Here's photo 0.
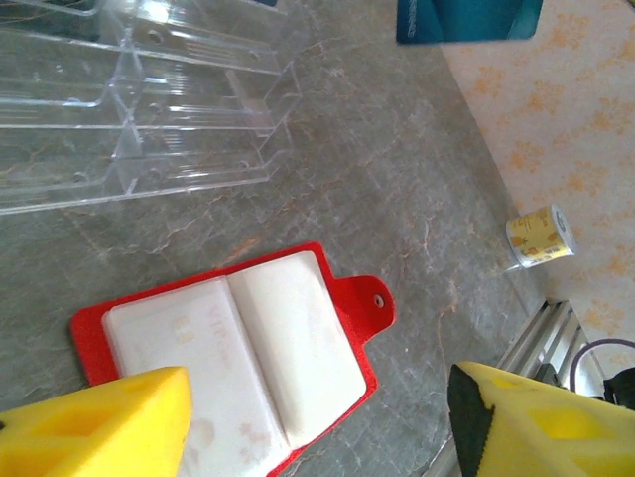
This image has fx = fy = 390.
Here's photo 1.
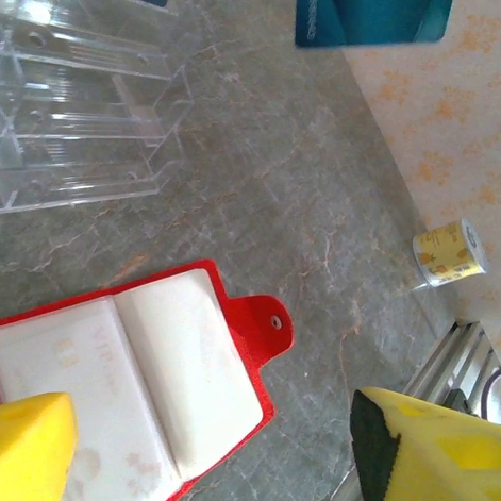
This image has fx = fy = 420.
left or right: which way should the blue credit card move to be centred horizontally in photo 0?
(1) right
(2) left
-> 2
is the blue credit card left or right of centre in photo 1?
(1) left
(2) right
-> 2
